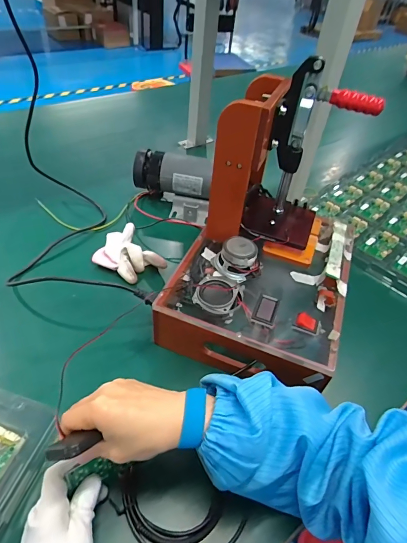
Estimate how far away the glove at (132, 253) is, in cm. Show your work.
Edges: (126, 224), (165, 268)
True size: about 10.3 cm
Apparent size = sqrt((165 - 126)^2 + (268 - 224)^2) = 59 px
Focal length: about 350 px
Depth = focal length * true size / apparent size = 350 * 10.3 / 59 = 61.1 cm
